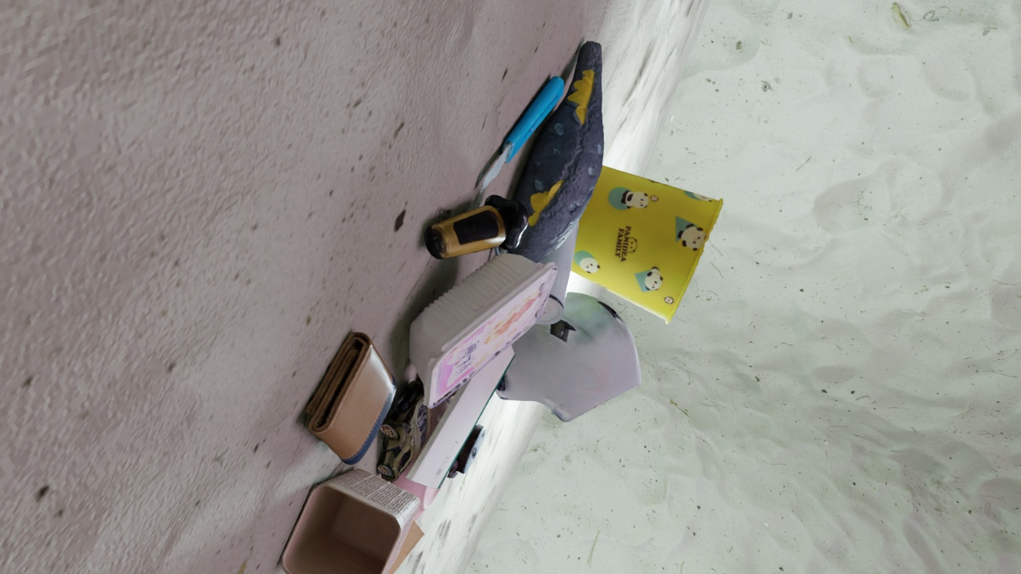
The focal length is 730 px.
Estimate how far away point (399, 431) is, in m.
0.809
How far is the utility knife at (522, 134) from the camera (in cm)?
80.0
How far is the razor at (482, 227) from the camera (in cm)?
71.4
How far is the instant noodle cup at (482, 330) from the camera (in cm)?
76.1
